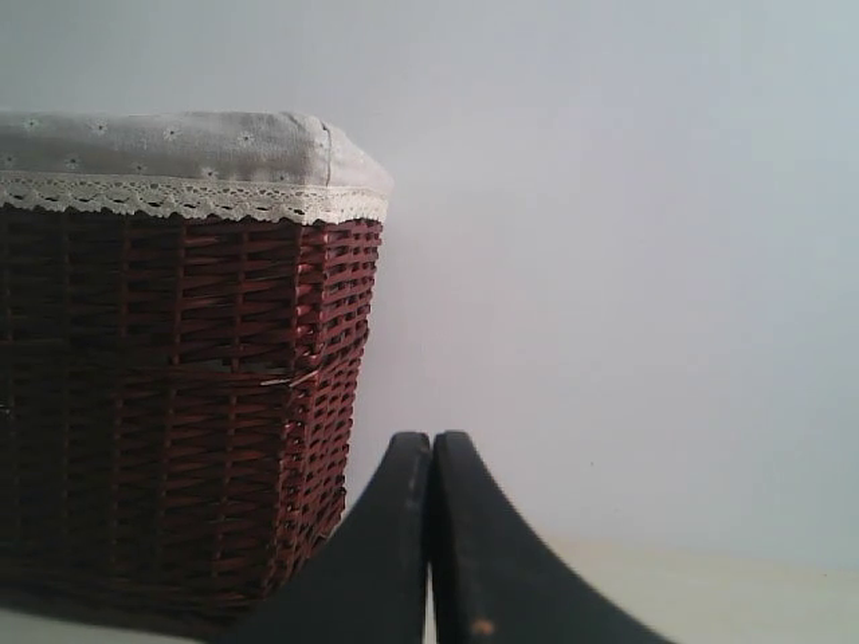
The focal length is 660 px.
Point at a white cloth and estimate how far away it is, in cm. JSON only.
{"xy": [195, 164], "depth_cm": 41.5}
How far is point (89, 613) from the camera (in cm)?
49.4
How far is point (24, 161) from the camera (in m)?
0.430
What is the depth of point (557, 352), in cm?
65.4
